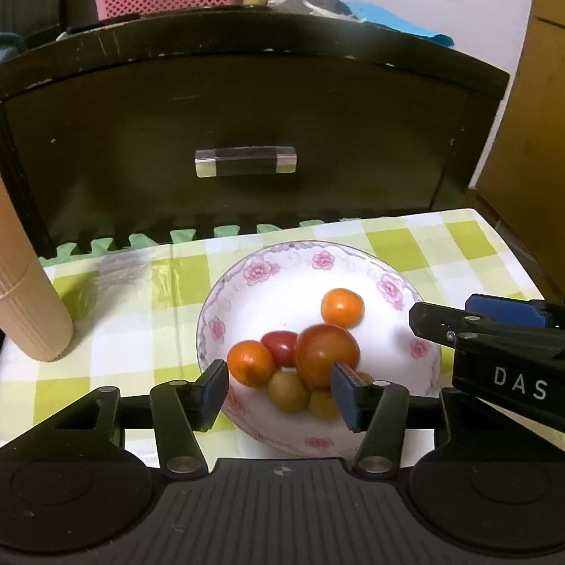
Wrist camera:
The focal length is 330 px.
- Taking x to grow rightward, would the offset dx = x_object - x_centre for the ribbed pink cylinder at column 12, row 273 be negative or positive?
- negative
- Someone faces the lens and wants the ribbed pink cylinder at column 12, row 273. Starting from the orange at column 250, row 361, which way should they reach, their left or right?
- right
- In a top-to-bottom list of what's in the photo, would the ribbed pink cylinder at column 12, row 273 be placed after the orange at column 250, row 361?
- no
